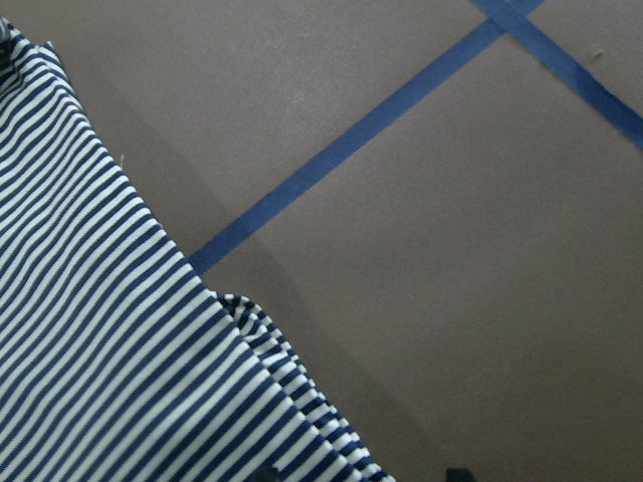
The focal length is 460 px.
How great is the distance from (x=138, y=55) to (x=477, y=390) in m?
0.215

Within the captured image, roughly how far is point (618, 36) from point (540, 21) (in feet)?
0.099

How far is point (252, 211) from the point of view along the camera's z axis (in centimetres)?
19.7

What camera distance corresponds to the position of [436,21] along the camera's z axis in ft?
0.661

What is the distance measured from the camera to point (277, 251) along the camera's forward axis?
0.625 feet

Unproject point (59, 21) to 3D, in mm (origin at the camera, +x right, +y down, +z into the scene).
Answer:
(-140, -116, 246)

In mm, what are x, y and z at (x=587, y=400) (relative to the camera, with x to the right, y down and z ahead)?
(89, 54, 156)

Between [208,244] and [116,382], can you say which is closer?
[116,382]

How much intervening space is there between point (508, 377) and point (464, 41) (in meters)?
0.136

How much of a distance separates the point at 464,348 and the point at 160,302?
11.0 cm

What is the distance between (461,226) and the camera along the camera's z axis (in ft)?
0.584

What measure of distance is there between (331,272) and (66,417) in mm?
107

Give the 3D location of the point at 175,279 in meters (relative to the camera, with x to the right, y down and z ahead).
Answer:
(-0.053, 0.014, 0.166)

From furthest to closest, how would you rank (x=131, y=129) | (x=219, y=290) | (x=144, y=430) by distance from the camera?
(x=131, y=129)
(x=219, y=290)
(x=144, y=430)

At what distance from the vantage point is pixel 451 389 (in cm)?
16.5

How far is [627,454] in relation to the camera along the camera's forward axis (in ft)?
0.493

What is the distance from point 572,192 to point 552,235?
18 millimetres

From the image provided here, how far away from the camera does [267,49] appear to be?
8.47 inches

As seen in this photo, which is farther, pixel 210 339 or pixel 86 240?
pixel 86 240

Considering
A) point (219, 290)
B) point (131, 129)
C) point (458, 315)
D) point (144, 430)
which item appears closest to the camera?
point (144, 430)

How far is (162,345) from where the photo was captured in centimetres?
15.7

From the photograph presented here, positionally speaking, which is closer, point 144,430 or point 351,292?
point 144,430

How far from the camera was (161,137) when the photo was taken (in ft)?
0.706
